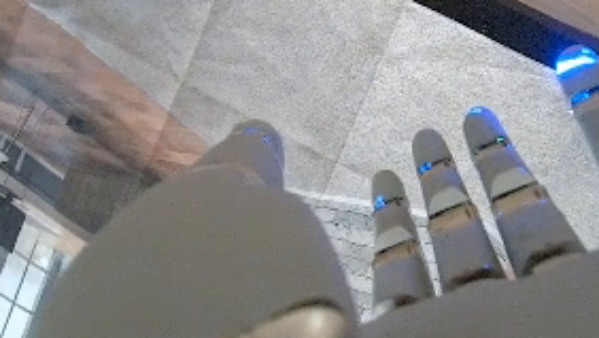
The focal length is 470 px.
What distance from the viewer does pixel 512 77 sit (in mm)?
506

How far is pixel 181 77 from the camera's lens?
1.979ft

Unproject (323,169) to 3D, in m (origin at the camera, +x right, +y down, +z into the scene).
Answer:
(0.032, 0.000, 0.565)

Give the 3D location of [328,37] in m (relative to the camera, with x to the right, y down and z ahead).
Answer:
(0.037, -0.144, 0.556)

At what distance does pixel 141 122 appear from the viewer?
619 millimetres

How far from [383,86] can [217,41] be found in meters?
0.21

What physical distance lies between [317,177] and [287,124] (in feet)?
0.23

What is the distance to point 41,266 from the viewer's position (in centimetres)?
66.4

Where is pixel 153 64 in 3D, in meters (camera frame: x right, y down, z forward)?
(-0.178, -0.120, 0.611)

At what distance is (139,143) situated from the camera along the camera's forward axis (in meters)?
0.62

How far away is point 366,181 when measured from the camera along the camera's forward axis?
0.55 m

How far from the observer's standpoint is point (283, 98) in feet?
1.88

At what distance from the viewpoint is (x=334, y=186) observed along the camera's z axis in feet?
1.84

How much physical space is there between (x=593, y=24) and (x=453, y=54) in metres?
0.15

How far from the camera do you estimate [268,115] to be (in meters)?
0.58
